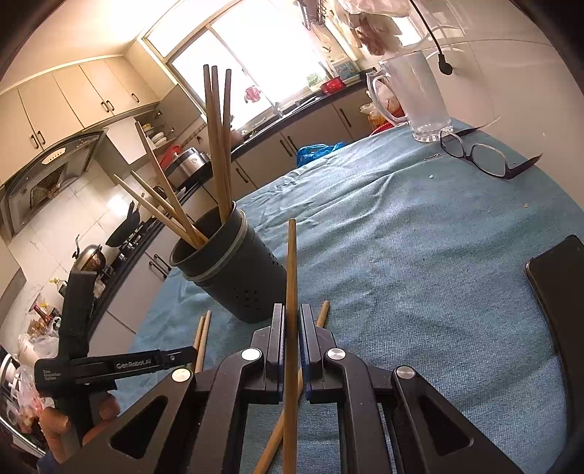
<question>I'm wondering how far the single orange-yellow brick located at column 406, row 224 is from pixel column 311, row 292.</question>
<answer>not in this picture</answer>
<question>Of pixel column 134, row 168 and pixel column 134, row 242, is the latter farther from the camera? (Y/N)</question>
<answer>N</answer>
<question>Of the two, pixel column 363, row 380 and pixel column 368, row 168, which one is farther back?</question>
<answer>pixel column 368, row 168</answer>
<question>What's the depth of the blue towel-covered table located at column 420, row 263 in this frame?</question>
<answer>6.3 in</answer>
